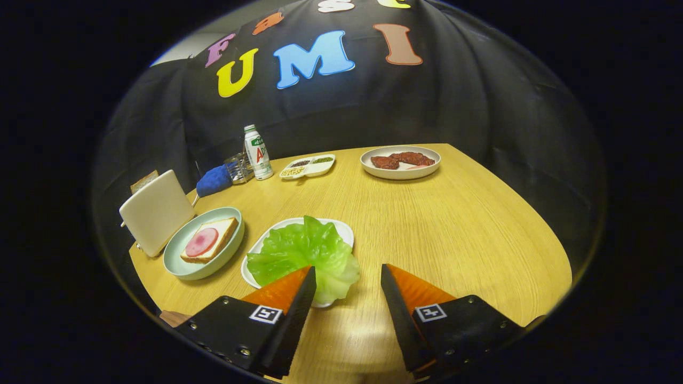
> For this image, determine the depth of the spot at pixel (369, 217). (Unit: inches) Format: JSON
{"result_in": 10.6}
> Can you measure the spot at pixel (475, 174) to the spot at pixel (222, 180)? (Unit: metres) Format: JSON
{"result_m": 0.795}
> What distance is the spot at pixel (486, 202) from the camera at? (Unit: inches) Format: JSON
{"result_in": 9.2}
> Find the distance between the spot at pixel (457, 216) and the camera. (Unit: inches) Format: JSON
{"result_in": 8.8}
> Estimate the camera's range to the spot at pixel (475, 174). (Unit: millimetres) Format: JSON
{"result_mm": 324}
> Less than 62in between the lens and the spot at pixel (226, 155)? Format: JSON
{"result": true}
